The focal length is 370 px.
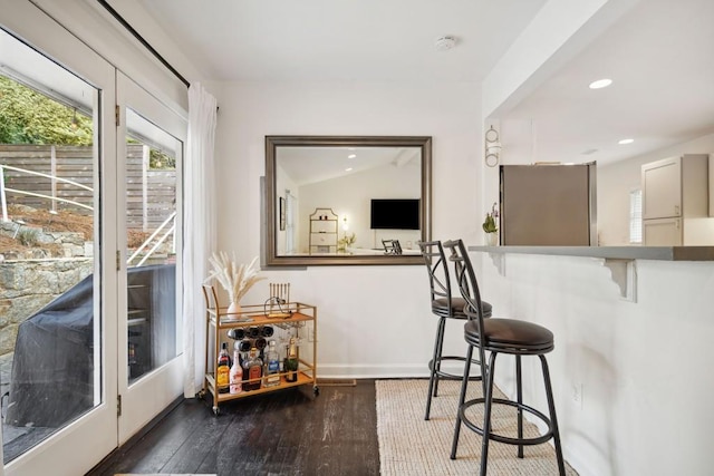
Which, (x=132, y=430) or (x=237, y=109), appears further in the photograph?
(x=237, y=109)

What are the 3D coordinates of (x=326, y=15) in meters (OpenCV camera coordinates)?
(-0.17, -1.26, 2.10)

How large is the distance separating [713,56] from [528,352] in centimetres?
256

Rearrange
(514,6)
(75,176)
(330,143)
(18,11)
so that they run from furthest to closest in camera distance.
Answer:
(330,143) → (514,6) → (75,176) → (18,11)

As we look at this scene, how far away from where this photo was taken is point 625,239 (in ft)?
20.1

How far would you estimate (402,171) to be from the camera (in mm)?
3006

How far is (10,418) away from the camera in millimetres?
1370

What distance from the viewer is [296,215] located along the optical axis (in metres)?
2.96

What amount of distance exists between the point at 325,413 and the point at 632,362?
1703 mm

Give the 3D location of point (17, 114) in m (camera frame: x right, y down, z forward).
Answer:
(-1.26, -0.46, 1.38)

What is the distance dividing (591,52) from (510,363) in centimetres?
211

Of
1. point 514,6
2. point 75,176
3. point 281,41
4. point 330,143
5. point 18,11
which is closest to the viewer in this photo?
point 18,11

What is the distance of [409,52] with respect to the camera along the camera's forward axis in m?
2.52

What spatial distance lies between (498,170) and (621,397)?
72.7 inches

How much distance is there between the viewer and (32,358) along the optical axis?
1.48 metres

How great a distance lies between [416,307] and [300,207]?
1227mm

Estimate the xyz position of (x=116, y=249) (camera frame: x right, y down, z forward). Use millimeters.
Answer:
(-1229, 57, 1896)

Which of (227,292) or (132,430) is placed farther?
(227,292)

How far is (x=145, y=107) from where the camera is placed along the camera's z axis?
2160 mm

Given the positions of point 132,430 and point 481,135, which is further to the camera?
point 481,135

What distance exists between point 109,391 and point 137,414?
0.31 m

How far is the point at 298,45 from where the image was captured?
242 cm

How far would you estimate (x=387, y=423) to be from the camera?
2.23 metres
